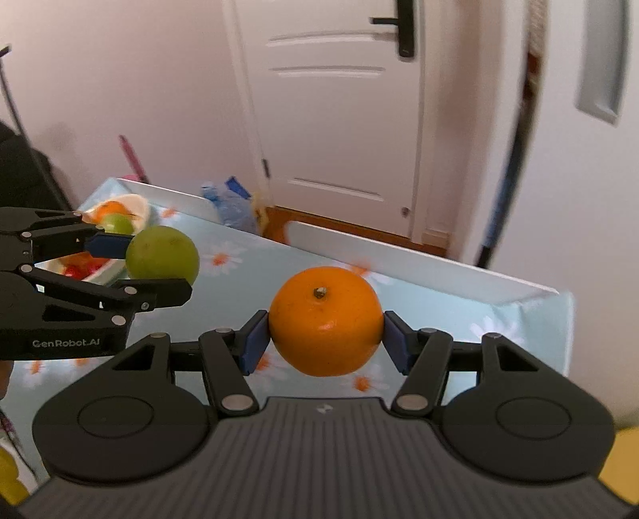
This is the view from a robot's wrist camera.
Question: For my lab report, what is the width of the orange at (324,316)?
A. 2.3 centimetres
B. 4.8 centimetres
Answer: B. 4.8 centimetres

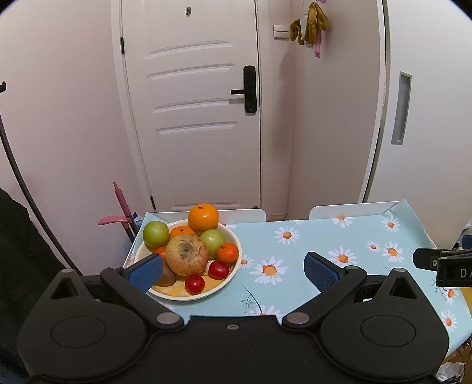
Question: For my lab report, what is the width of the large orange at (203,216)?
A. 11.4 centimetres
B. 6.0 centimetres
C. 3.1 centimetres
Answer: B. 6.0 centimetres

